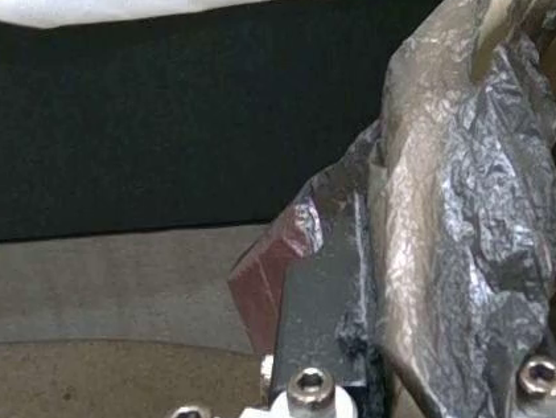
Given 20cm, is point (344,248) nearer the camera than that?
Yes.
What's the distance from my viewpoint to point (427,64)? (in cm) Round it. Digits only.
13
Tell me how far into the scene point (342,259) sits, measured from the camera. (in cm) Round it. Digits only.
13
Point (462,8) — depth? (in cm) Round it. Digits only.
14
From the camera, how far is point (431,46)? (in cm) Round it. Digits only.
14
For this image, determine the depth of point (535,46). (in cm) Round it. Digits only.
15
